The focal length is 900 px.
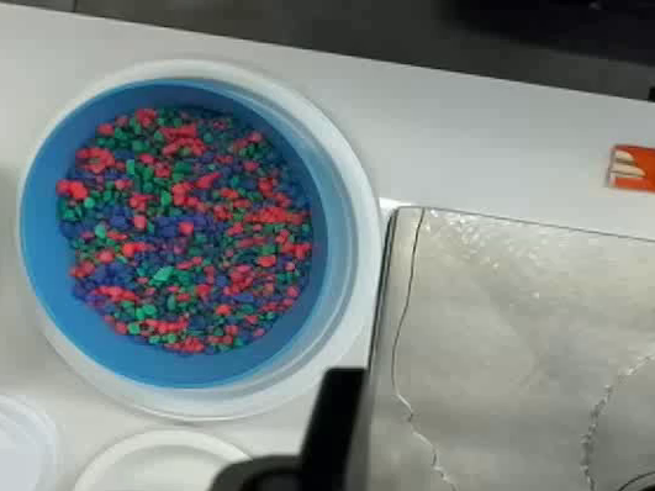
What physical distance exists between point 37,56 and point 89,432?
0.247m

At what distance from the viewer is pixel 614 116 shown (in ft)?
1.836

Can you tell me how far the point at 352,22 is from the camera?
1423 millimetres

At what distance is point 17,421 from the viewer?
2.068 feet

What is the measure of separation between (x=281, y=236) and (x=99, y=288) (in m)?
0.118

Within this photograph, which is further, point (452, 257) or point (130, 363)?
point (452, 257)

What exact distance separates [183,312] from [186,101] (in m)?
0.129

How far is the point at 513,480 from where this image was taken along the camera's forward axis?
0.773 meters

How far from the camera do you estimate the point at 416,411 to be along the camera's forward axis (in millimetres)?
773

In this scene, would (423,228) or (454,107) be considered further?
(423,228)

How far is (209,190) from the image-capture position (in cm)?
56.9

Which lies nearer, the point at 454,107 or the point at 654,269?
the point at 454,107

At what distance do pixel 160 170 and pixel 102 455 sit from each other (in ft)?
0.657

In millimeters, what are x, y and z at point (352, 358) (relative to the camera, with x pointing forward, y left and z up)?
(591, -17, -74)

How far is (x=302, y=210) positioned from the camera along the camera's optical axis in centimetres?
56.1

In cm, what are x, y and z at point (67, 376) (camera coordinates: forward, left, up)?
(62.8, 17.3, -8.9)

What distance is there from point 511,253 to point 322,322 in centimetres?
22.8

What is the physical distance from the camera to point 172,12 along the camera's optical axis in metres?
1.455

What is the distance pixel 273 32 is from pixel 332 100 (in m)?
0.896

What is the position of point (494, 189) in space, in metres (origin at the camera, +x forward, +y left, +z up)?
(0.576, -0.107, 0.036)

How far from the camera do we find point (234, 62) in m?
0.584
